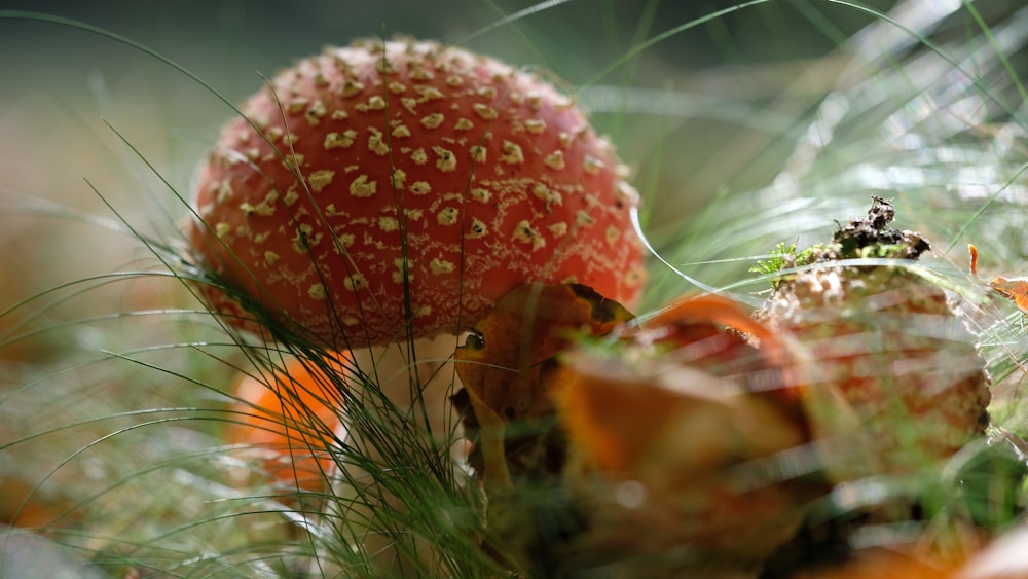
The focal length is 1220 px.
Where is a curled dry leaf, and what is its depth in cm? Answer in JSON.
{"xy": [522, 372], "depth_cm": 21.9}
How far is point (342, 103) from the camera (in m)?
0.25
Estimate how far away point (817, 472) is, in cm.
18.4
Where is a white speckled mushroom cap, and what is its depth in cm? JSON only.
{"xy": [408, 194], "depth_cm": 23.5}
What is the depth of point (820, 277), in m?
0.21
